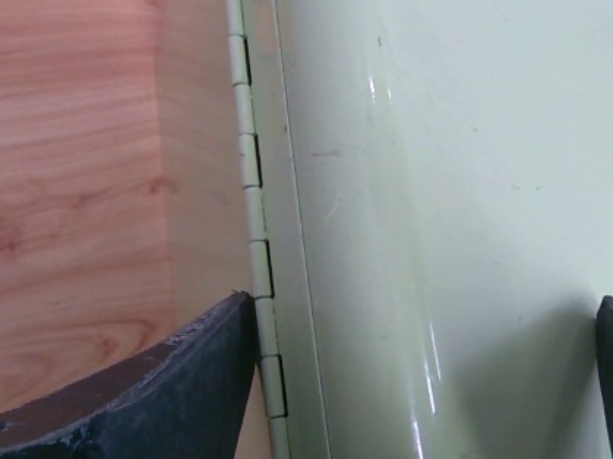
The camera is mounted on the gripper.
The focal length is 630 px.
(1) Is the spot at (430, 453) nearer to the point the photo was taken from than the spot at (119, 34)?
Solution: Yep.
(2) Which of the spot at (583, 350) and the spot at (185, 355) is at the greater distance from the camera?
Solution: The spot at (583, 350).
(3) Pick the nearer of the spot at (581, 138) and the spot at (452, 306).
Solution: The spot at (452, 306).
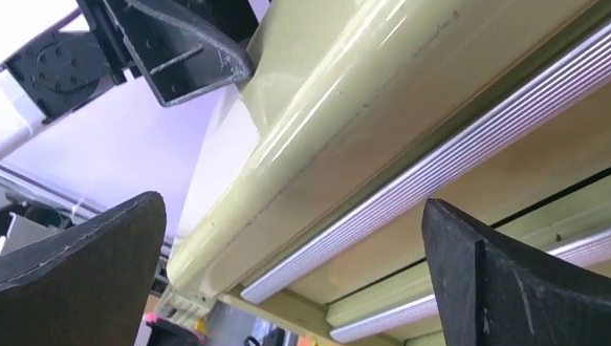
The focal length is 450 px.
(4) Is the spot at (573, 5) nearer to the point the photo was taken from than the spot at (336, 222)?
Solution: Yep.
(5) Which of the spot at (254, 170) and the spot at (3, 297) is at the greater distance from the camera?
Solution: The spot at (254, 170).
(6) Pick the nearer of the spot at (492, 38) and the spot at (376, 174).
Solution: The spot at (492, 38).
